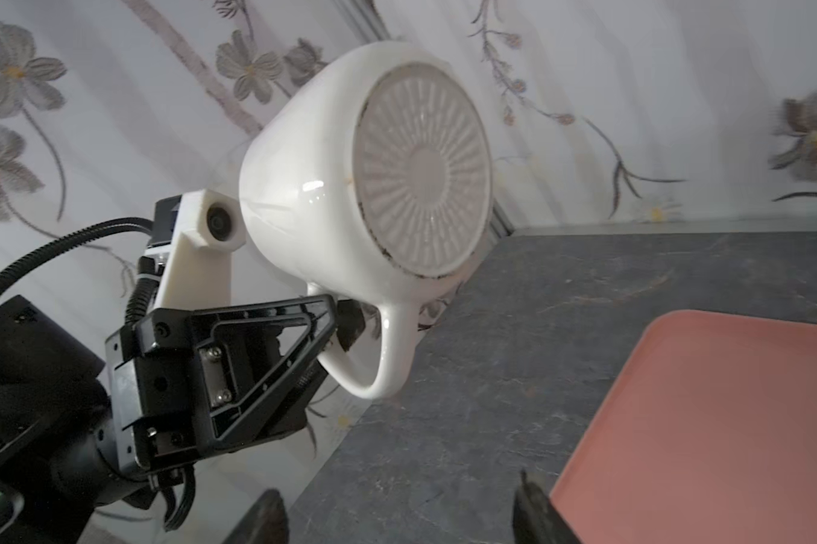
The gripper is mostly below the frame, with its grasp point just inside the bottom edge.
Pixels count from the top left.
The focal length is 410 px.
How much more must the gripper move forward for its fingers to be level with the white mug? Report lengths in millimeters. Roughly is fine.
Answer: 67 mm
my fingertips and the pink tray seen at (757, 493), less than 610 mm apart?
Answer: yes
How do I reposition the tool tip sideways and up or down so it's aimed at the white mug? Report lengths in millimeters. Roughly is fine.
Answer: 8 mm left; 54 mm up
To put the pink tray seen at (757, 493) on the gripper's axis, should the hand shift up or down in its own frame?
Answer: down
